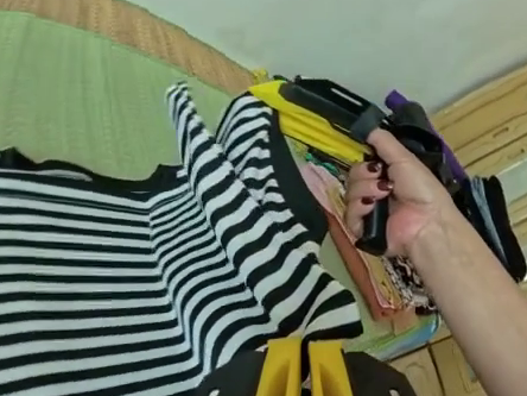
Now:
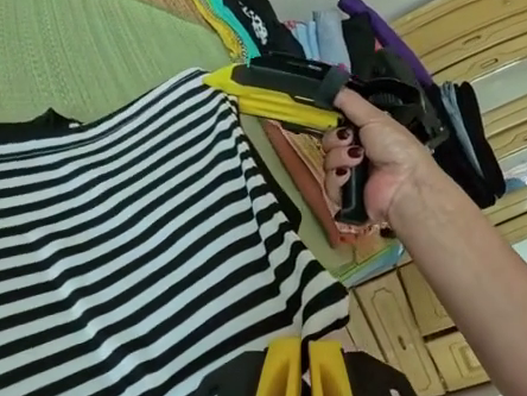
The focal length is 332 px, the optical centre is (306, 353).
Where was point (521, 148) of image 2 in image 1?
out of view
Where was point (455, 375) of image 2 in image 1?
out of view
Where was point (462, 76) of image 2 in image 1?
[490, 168]
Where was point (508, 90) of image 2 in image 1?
out of view
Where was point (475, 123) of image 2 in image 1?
[502, 213]
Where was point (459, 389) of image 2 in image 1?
out of view
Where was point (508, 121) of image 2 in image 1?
out of view
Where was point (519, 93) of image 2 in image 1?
out of view
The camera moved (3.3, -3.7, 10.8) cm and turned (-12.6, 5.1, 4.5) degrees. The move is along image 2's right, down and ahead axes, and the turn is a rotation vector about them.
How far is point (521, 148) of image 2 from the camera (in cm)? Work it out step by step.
Same point in image 1: out of view, so can't triangulate
Depth by eye ≈ 122.7 cm
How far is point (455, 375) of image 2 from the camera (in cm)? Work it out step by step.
Same point in image 1: out of view, so can't triangulate
Depth by eye ≈ 177.6 cm
